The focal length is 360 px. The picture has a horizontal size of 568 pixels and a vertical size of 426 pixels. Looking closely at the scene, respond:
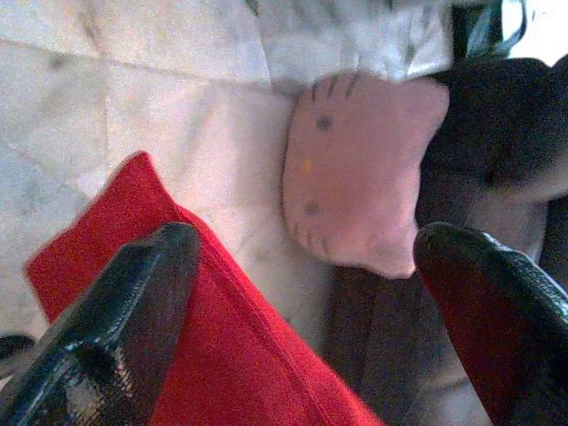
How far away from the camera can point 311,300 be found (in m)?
0.996

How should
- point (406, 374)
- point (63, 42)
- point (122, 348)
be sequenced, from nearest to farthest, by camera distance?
point (122, 348), point (63, 42), point (406, 374)

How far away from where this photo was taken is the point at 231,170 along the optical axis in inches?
29.74

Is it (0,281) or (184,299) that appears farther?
(0,281)

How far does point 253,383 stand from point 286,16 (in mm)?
798

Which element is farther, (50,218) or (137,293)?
(50,218)

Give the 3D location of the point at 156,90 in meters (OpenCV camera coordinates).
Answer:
(-0.219, -0.204, 0.606)

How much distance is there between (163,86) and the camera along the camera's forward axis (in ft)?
2.010

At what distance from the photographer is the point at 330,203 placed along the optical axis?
2.492 ft

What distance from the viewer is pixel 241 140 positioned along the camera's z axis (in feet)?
2.472

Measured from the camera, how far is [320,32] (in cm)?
81.9

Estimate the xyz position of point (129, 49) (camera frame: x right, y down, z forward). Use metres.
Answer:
(-0.248, -0.256, 0.565)

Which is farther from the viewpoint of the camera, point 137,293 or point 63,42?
point 63,42

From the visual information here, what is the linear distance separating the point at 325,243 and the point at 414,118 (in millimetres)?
317

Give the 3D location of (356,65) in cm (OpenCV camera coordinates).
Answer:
(17.7, -37.2, 91.3)

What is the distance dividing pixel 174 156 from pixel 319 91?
0.332 m

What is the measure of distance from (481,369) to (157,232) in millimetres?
77

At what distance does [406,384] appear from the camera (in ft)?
2.763

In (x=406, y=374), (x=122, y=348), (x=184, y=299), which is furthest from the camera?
(x=406, y=374)

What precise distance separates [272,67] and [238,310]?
0.738 metres

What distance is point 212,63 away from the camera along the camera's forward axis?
663mm

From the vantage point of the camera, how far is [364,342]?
3.051 ft

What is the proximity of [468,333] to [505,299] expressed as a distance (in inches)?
0.63
